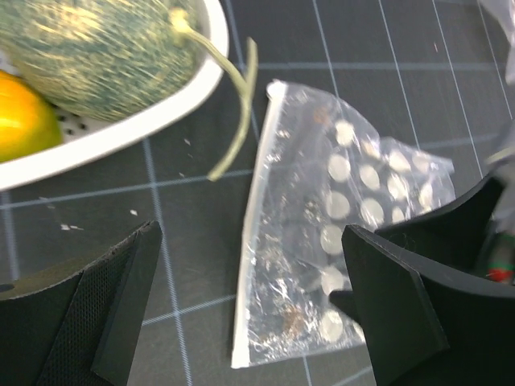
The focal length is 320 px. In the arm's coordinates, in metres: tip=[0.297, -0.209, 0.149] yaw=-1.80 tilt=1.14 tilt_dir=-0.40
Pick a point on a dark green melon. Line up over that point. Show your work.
Dark green melon: at (105, 59)
Where the gripper would land: (196, 249)
Gap right in the image ≈ -0.074 m
Gap up in the image ≈ 0.092 m
Image right, in the arm's axes = (cos(yaw), sin(yaw)) = (cos(-1.80), sin(-1.80)) = (-0.227, -0.974)
Image up, in the arm's axes = (-sin(yaw), cos(yaw)) = (0.974, -0.227)
Move = gap right × image right + gap up × image up = -0.074 × (-0.227, -0.974) + 0.092 × (0.974, -0.227) = (0.106, 0.051) m
New position = tip + move = (0.297, -0.209) + (0.106, 0.051) = (0.403, -0.158) m
Distance to move = √(0.106² + 0.051²) = 0.118 m
Lined up already (within 0.02 m)? 0.118 ≥ 0.02, so no
